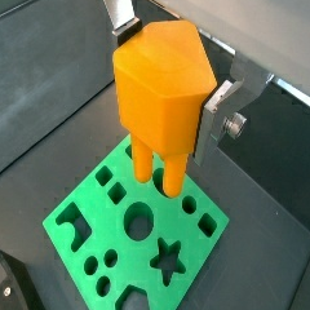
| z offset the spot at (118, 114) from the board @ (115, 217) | 7 inches |
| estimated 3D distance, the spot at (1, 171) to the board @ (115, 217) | 12 inches |
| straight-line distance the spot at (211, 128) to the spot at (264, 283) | 13 inches |
